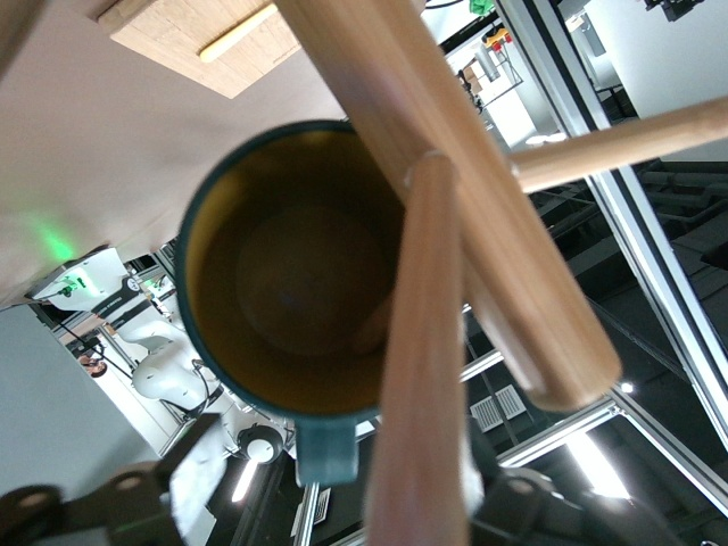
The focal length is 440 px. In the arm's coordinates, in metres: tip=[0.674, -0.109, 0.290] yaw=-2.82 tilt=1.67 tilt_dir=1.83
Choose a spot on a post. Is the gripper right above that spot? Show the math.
Post: pixel (456, 192)
Spot straight below the gripper: (253, 336)
Offset right in the picture ≈ 0.077 m
Offset up in the picture ≈ 0.060 m
Picture right, in the arm's axes = (cos(yaw), sin(yaw)) = (cos(-2.82), sin(-2.82)) = (-0.949, -0.316)
Picture up, in the arm's axes = (-sin(yaw), cos(yaw)) = (0.316, -0.949)
Move = offset right × picture right + offset up × picture up = 0.077 × (-0.949, -0.316) + 0.060 × (0.316, -0.949) = (-0.054, -0.081) m
Target = tip + move = (0.674, -0.109) + (-0.054, -0.081) = (0.620, -0.190) m
Distance to move = √((-0.054)² + (-0.081)²) = 0.097 m
Lined up (within 0.02 m)? 0.097 ≥ 0.02, so no
